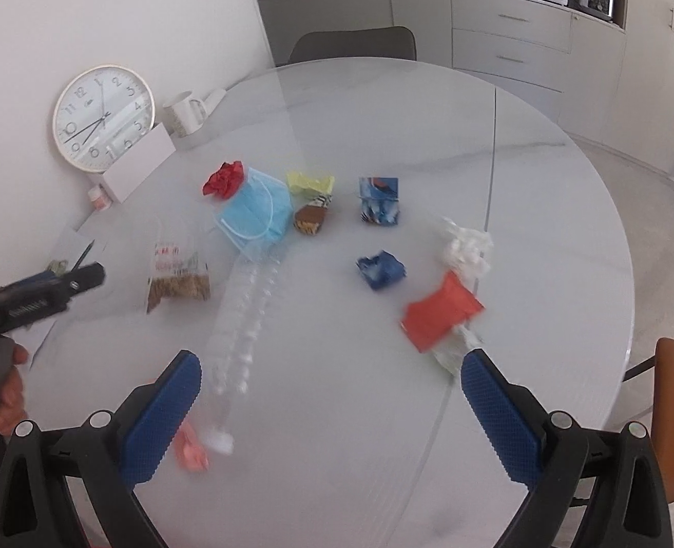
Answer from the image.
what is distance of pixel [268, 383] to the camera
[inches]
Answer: Estimated at 11.7 inches.
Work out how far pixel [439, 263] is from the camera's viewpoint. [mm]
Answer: I'd say 351 millimeters.
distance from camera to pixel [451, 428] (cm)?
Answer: Somewhere near 24.7 centimeters.
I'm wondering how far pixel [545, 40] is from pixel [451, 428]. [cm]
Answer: Close to 216.3 centimeters.
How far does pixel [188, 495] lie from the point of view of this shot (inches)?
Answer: 9.1 inches, roughly.
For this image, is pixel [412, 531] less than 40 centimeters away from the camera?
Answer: yes
